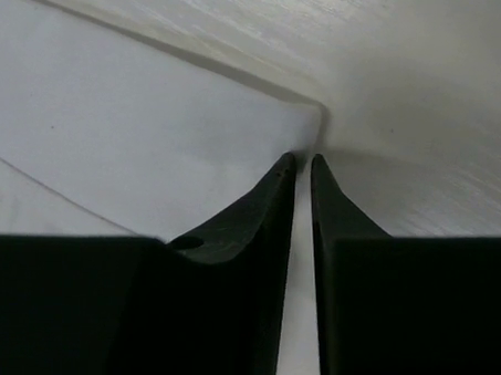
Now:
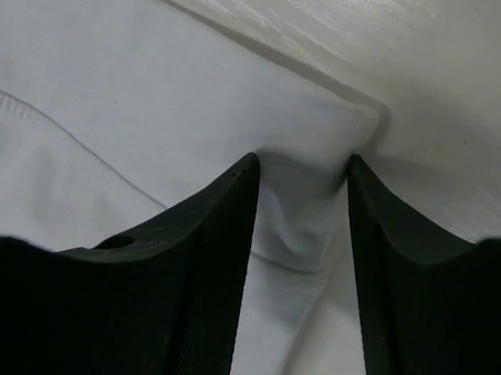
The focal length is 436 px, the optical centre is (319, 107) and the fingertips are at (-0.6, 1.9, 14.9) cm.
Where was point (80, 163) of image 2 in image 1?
[23, 192]
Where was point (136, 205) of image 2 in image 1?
[87, 226]
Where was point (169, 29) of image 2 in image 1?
[99, 48]
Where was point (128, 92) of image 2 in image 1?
[65, 115]
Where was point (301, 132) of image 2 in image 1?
[243, 134]
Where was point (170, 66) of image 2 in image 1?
[105, 85]
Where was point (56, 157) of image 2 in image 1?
out of view
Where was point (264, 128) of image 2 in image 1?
[207, 134]
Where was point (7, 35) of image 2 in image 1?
out of view
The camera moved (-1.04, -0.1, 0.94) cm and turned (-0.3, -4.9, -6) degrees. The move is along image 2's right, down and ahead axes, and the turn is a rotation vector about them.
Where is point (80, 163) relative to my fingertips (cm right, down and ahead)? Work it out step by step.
In image 1: (23, 192)
Lens distortion: small, but there's too little parallax to triangulate reliably
Estimated depth ≈ 18.3 cm
Right of the camera ≈ -10.2 cm
Down from the camera ≈ 2.4 cm
From the fingertips = (right, down, depth) − fingertips = (-10.2, 2.4, 18.3) − (-0.6, 1.9, 14.9) = (-9.6, 0.5, 3.4) cm
Between the fingers? no
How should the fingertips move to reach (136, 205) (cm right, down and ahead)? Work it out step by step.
In image 1: (87, 226)
Lens distortion: small, but there's too little parallax to triangulate reliably
Estimated depth ≈ 18.1 cm
Right of the camera = (x − centre x) × depth ÷ focal length = (136 − 319) × 18.1 ÷ 436 = -7.6 cm
Down from the camera = (y − centre y) × depth ÷ focal length = (205 − 107) × 18.1 ÷ 436 = 4.1 cm
From the fingertips = (right, down, depth) − fingertips = (-7.6, 4.1, 18.1) − (-0.6, 1.9, 14.9) = (-7.0, 2.2, 3.2) cm
Between the fingers? no
